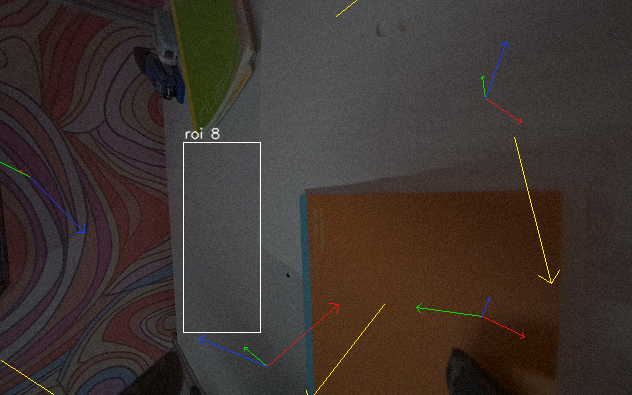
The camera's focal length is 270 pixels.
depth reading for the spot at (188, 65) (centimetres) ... 37.5
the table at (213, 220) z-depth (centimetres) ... 39.9
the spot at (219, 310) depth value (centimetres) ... 39.0
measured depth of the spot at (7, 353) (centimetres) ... 52.3
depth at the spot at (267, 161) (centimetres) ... 25.7
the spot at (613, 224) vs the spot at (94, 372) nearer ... spot at (613, 224)
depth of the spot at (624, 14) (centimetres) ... 8.3
